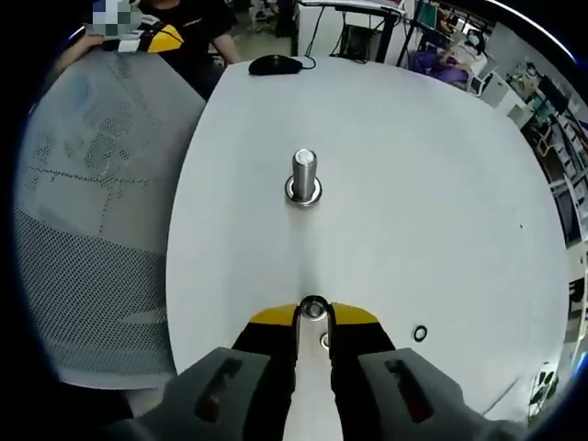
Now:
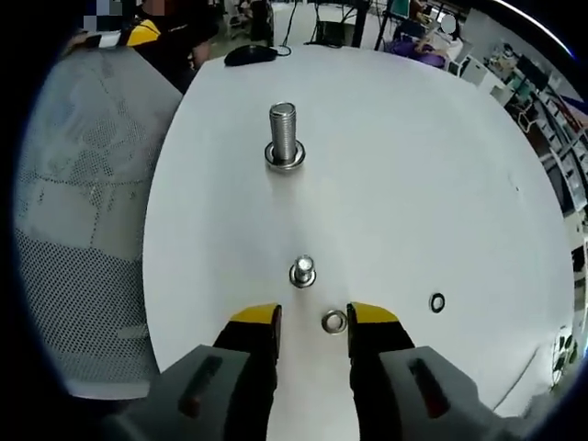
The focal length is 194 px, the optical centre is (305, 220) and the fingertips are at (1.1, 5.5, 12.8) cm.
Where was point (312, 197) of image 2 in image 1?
[324, 234]
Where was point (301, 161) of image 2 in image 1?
[318, 199]
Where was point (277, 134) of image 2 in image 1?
[298, 178]
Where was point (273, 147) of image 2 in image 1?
[293, 183]
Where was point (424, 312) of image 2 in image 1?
[407, 339]
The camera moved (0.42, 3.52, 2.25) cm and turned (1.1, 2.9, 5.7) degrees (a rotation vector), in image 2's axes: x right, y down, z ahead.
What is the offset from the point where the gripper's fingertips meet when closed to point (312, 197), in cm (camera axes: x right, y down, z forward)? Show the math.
Match in image 1: (324, 234)
Lens distortion: small
Corrected for the turn = (324, 234) rotated by (-1.1, -2.9, -5.7) degrees = (316, 236)
Shift in y = 236 - 197 = 39 px
Pixels from centre = 236 - 220 = 16 px
Depth = (focal length * move down - pixels from centre * move ahead) / shift = (194 * 3.52 - 16 * 2.25) / 39 = (682.88 - 36) / 39 = 646.88 / 39 = 16.6 cm
Right of the camera = (x - centre x) * depth / focal length = (312 - 305) * 16.6 / 194 = 0.6 cm
Down from the camera = (y - centre y) * depth / focal length = (197 - 220) * 16.6 / 194 = -2.0 cm
Offset = (right, down, depth) - fingertips = (0.6, -2.0, 16.6) - (1.1, 5.5, 12.8) = (-0.5, -7.5, 3.8) cm
Between the fingers? no
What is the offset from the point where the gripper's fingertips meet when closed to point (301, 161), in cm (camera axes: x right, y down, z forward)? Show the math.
Match in image 1: (318, 199)
Lens distortion: small
Corrected for the turn = (318, 199) rotated by (-1.1, -2.9, -5.7) degrees = (306, 202)
Shift in y = 202 - 161 = 41 px
Pixels from centre = 202 - 220 = -18 px
Depth = (focal length * move down - pixels from centre * move ahead) / shift = (194 * 3.52 - (-18) * 2.25) / 41 = (682.88 - (-40.5)) / 41 = 723.38 / 41 = 17.6 cm
Right of the camera = (x - centre x) * depth / focal length = (301 - 305) * 17.6 / 194 = -0.4 cm
Down from the camera = (y - centre y) * depth / focal length = (161 - 220) * 17.6 / 194 = -5.4 cm
Offset = (right, down, depth) - fingertips = (-0.4, -5.4, 17.6) - (1.1, 5.5, 12.8) = (-1.5, -10.9, 4.8) cm
Between the fingers? no
